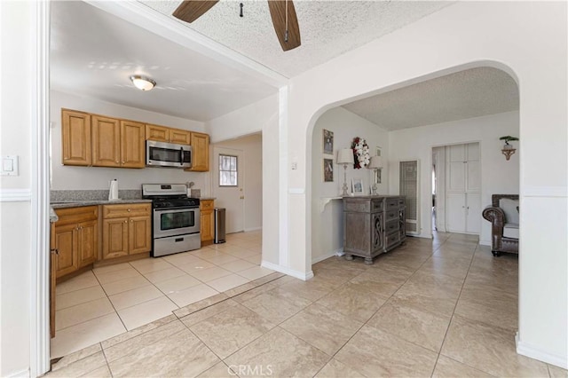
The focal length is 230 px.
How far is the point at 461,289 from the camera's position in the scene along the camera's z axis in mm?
2660

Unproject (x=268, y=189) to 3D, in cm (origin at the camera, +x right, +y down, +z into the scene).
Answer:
(-24, 1, 354)

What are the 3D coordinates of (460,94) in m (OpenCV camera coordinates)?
(2.66, -1.43, 3.52)

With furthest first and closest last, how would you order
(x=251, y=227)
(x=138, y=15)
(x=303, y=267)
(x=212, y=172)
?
(x=251, y=227) > (x=212, y=172) > (x=303, y=267) > (x=138, y=15)

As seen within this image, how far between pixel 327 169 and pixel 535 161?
8.17ft

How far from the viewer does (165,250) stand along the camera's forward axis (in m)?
3.96

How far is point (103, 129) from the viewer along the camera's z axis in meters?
3.63

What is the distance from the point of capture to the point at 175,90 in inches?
135

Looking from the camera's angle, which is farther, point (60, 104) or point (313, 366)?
point (60, 104)

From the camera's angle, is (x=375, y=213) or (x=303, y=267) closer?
(x=303, y=267)

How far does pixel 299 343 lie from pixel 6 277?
1908mm

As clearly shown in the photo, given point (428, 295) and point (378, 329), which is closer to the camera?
point (378, 329)

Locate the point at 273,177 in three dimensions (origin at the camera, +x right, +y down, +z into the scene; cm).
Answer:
(-15, -16, 346)

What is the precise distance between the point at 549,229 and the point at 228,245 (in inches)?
172

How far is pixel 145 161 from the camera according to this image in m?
4.06

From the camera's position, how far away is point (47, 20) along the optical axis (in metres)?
1.49

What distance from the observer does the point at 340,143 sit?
4125 mm

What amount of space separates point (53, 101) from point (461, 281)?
240 inches

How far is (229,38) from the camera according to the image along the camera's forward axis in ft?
7.56

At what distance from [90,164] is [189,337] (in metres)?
3.22

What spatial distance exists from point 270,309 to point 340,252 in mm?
2138

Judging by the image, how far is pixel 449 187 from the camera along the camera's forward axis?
19.5 feet

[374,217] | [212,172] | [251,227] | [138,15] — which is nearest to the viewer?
[138,15]
